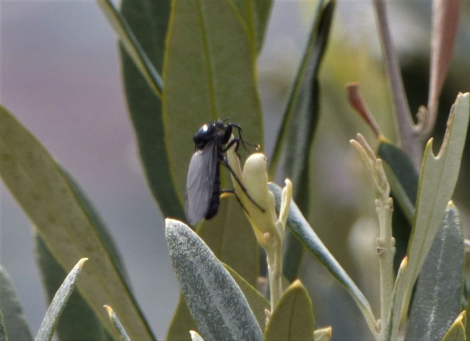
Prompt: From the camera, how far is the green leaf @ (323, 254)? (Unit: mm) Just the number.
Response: 91

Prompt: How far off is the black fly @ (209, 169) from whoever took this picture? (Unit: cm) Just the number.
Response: 10.5

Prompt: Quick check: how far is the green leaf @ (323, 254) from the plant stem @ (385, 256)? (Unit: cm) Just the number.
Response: 0.9

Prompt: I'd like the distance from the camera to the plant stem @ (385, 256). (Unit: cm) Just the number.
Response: 8.4

